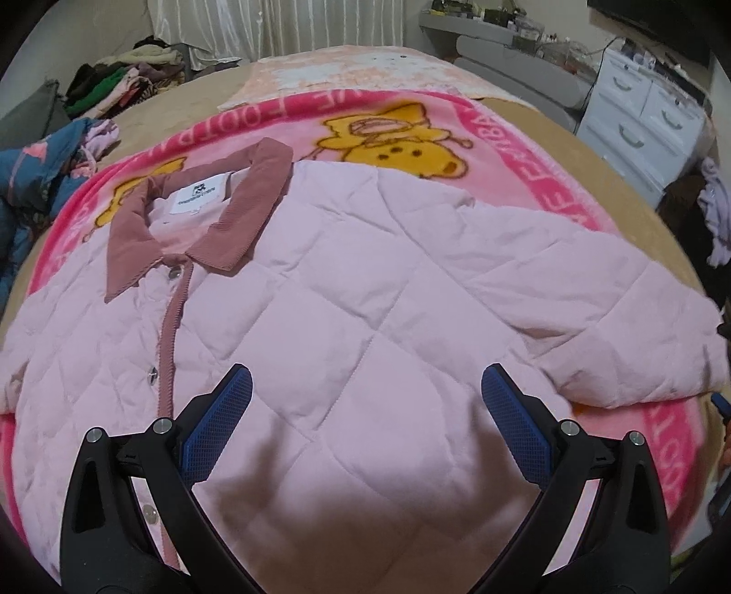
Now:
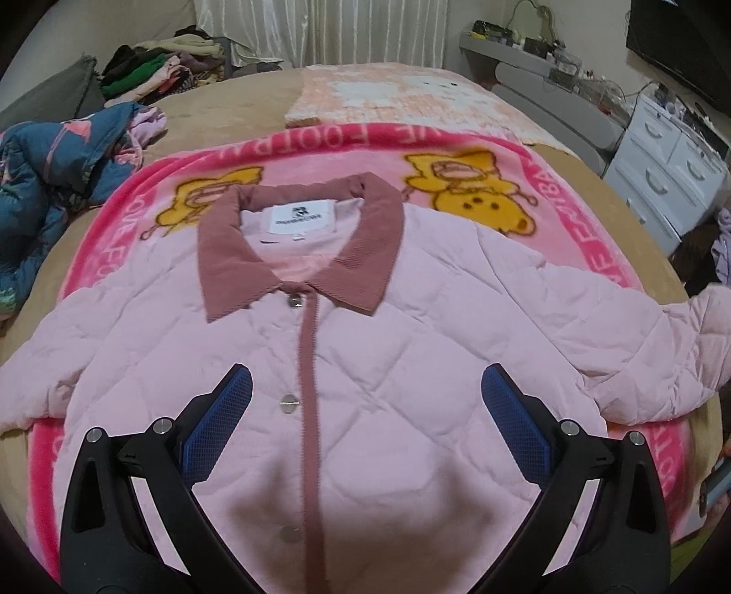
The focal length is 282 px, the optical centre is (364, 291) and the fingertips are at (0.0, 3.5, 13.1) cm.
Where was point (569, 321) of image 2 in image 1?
[499, 264]
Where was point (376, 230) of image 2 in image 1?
[253, 188]
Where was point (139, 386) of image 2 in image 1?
[59, 368]
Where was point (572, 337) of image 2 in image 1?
[503, 283]
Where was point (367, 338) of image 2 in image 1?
[226, 300]
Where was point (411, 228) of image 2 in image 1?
[298, 182]
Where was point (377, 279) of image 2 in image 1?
[243, 238]
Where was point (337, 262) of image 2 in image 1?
[212, 228]
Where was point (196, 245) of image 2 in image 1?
[108, 236]
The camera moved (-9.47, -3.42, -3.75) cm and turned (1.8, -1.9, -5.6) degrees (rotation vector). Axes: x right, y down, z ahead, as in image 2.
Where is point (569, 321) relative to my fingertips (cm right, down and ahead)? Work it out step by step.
Same point in image 1: (499, 264)
Lens distortion: too large to triangulate
Depth: about 21.5 cm
Right of the camera: about 19.4 cm
Down from the camera: about 2.9 cm
From the fingertips = (right, down, depth) - fingertips = (19.4, 2.9, 21.5) - (0.0, 3.5, 13.1) = (19.4, -0.6, 8.4) cm
Is that point where the fingertips would close? no
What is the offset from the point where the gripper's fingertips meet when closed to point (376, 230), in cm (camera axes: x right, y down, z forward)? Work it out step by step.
Same point in image 1: (253, 188)
Lens distortion: too large to triangulate
Depth: about 28.1 cm
Right of the camera = (x - centre x) * depth / focal length = (376 - 364) * 28.1 / 282 = 1.2 cm
Down from the camera = (y - centre y) * depth / focal length = (230 - 291) * 28.1 / 282 = -6.1 cm
From the fingertips = (right, down, depth) - fingertips = (1.2, -6.1, 28.1) - (0.0, 3.5, 13.1) = (1.2, -9.6, 15.0) cm
Is that point where the fingertips would close? no
